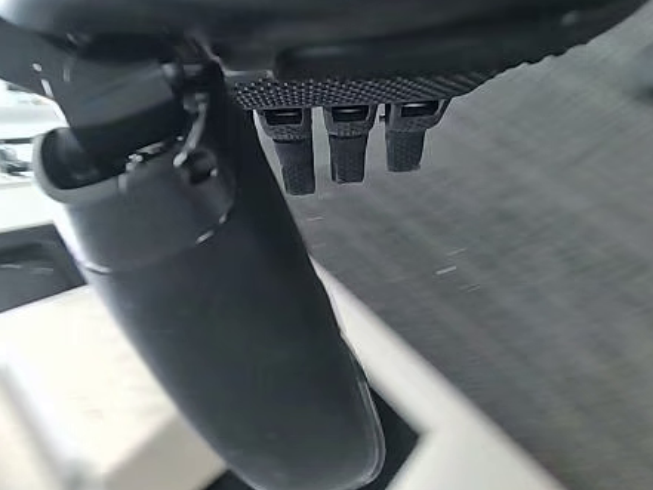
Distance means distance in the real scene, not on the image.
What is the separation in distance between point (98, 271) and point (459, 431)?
66.3 cm

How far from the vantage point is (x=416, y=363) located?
0.708m

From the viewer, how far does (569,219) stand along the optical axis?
56.6 centimetres

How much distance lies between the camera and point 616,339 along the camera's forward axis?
1.876 ft

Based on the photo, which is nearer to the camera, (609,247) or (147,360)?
(147,360)

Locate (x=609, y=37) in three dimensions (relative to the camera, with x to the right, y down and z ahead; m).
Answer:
(0.304, -0.224, 0.499)

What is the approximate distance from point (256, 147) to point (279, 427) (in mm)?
50

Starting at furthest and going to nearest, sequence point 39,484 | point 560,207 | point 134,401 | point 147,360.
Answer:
point 560,207 → point 134,401 → point 39,484 → point 147,360

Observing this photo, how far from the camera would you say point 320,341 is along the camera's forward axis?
76 mm

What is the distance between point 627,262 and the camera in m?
0.545

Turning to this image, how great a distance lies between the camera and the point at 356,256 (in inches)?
29.73

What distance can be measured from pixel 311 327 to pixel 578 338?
61.9 cm

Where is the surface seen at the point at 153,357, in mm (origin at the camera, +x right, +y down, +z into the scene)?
(-27, 18, 69)

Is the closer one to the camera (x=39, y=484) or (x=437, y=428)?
(x=39, y=484)

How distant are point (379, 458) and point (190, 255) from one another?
0.241 ft

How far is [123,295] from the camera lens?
0.201 ft

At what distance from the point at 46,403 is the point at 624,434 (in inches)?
26.33

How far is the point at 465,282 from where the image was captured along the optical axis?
65.9 cm

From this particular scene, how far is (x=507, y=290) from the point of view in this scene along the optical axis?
629 mm

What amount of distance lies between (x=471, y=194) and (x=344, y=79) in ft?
1.965

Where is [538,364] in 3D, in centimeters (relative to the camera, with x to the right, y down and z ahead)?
(28.2, 16.0, 63.2)

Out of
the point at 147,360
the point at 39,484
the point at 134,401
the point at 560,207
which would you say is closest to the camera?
the point at 147,360
